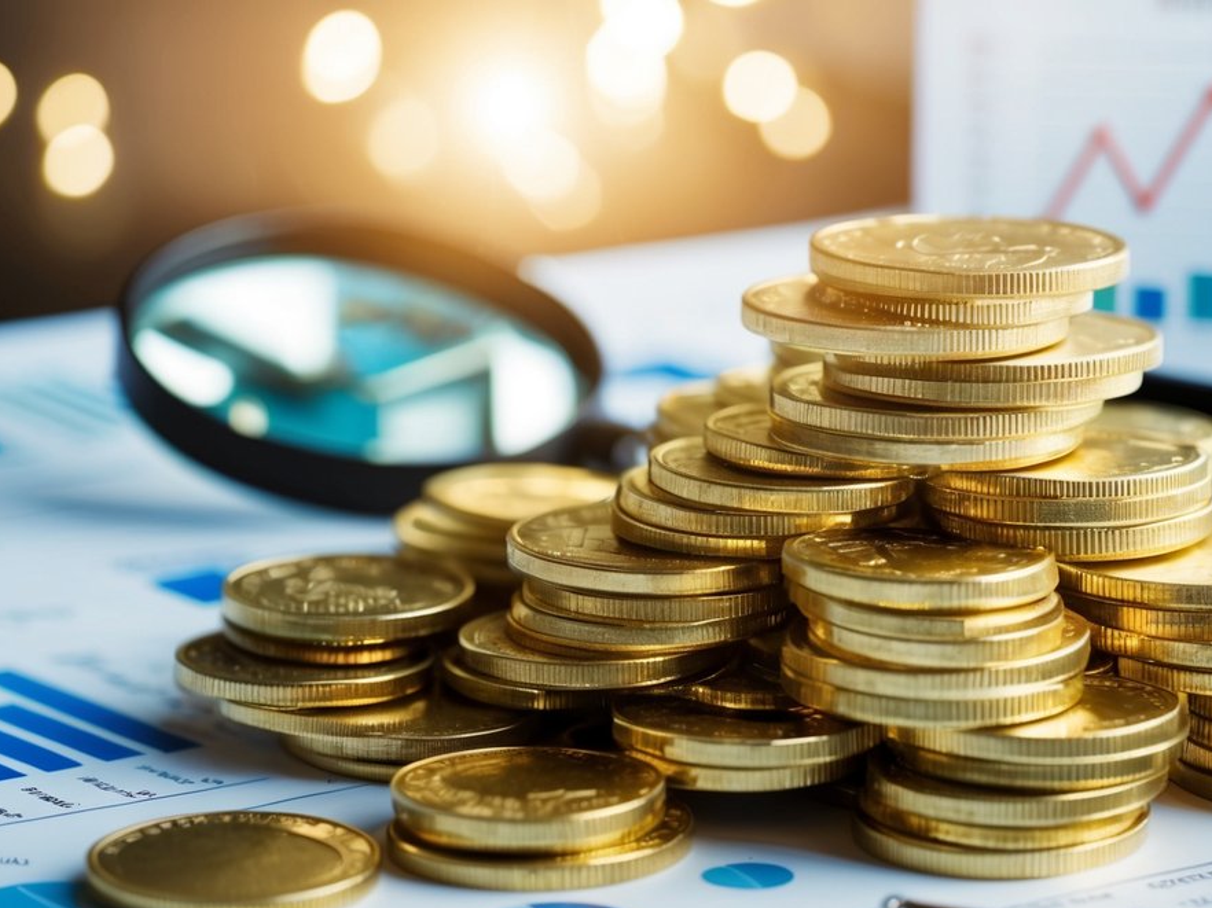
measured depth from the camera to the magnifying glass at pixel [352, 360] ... 0.411 metres
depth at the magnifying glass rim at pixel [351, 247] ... 0.426 metres
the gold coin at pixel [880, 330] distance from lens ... 0.299 metres
